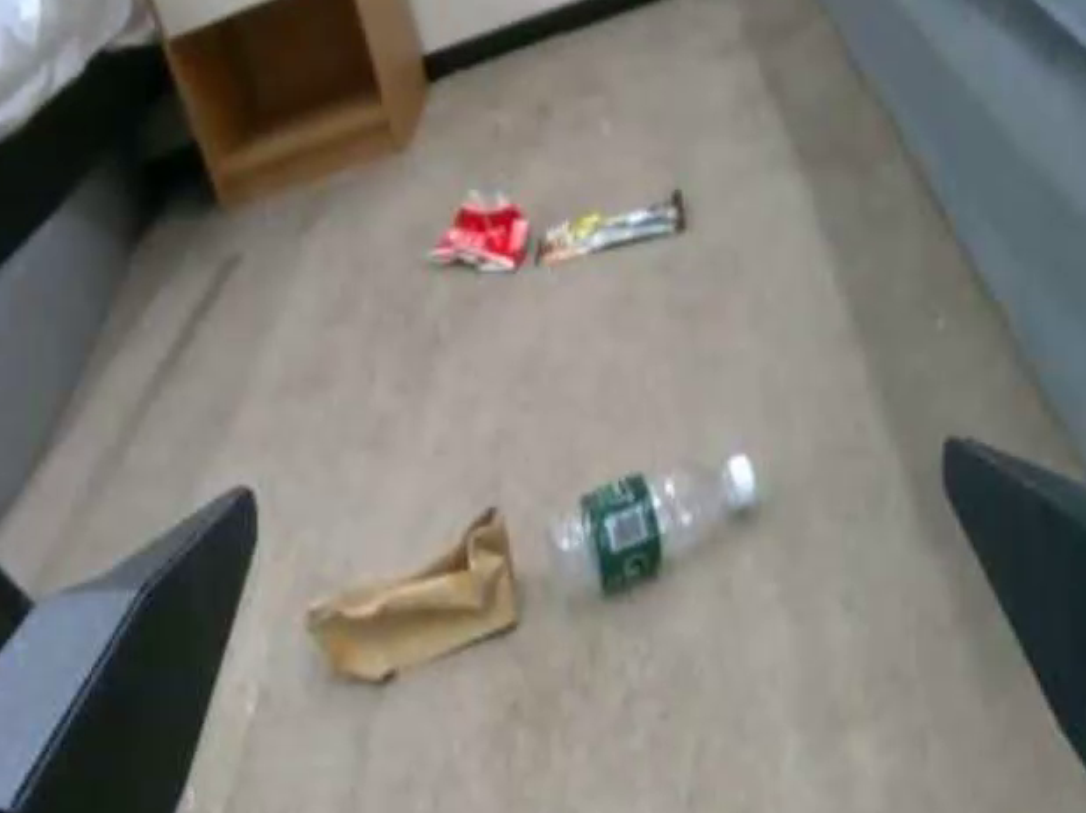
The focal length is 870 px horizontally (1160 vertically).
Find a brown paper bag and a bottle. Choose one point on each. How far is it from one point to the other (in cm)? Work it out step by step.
Brown paper bag: at (390, 625), depth ≈ 74.5 cm
Bottle: at (637, 520), depth ≈ 71.1 cm
Difference in the image plane ≈ 21.8 cm
Depth difference = 74.5 - 71.1 = 3.4 cm
Straight-line distance = √(difference in the image plane² + depth difference²) = √(21.8² + 3.4²) = 22.1 cm
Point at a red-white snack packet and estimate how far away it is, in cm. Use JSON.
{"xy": [484, 239], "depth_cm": 126.4}
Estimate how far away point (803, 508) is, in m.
0.740
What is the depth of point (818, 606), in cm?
66.7
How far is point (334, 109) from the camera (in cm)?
174.6
